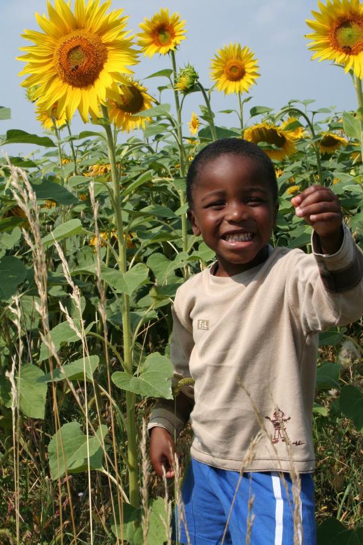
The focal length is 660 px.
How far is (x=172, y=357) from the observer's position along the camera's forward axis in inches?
75.8

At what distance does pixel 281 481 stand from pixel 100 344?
60.8 inches

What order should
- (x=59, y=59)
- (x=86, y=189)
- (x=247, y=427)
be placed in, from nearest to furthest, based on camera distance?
(x=247, y=427), (x=59, y=59), (x=86, y=189)

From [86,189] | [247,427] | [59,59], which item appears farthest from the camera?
[86,189]

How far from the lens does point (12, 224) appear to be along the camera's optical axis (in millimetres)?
2225

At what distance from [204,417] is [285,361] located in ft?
0.89

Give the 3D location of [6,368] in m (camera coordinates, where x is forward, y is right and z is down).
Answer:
(2.52, -0.67, 0.37)

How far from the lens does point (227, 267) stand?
1.71 metres

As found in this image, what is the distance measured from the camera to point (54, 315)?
2.96m

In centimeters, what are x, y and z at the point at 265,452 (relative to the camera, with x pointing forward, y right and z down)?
(153, 20, 42)

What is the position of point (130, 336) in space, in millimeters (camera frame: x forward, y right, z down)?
(2010, -155, 196)

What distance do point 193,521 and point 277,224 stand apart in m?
1.76

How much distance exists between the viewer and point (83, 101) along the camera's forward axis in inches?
86.7

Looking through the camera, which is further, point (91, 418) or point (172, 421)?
point (91, 418)

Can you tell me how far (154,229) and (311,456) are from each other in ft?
5.31

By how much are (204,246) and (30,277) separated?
0.76 meters

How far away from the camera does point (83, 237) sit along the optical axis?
374 centimetres

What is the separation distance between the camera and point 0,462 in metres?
2.14

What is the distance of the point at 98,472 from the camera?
2.17m

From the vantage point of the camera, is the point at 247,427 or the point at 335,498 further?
the point at 335,498

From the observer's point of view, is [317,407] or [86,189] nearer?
[317,407]

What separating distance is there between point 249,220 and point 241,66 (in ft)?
11.0

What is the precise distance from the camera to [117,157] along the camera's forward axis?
3.90 metres
